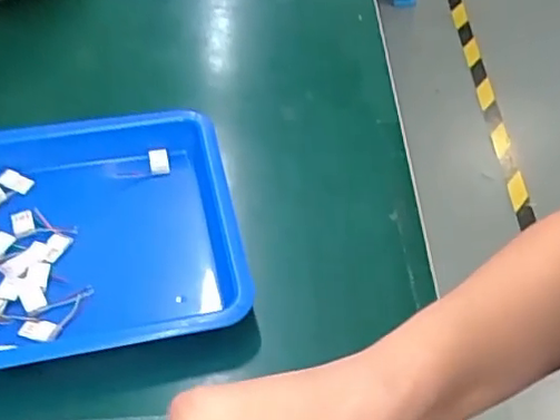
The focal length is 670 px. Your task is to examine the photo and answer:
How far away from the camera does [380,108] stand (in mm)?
505

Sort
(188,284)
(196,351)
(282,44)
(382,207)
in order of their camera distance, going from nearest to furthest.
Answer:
1. (196,351)
2. (188,284)
3. (382,207)
4. (282,44)

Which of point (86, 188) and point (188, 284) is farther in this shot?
point (86, 188)

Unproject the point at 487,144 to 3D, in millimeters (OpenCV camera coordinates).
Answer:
(512, -160, 1646)

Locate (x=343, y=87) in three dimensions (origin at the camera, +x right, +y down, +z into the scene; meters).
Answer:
(0.049, -0.091, 0.520)

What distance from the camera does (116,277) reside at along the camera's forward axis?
399 millimetres

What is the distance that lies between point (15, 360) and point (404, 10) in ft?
5.768

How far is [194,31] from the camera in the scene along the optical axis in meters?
0.582

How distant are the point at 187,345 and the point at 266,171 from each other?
0.151 m

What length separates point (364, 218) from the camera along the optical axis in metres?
0.432

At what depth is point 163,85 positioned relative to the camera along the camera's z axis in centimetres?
58.5

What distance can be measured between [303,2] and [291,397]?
43.8 centimetres

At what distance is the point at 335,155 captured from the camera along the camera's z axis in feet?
1.556

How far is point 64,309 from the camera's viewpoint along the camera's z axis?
0.383 m

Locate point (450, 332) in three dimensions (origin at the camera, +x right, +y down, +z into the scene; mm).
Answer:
(69, 50, 263)

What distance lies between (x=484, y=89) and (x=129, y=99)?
1360 millimetres

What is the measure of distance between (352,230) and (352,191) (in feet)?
0.114

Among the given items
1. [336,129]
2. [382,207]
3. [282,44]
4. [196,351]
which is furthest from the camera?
[282,44]

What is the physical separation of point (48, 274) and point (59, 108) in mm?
254

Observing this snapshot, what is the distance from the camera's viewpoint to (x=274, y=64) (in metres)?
0.551

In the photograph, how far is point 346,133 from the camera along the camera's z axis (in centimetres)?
48.9

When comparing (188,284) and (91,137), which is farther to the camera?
(91,137)

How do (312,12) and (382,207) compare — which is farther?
(312,12)
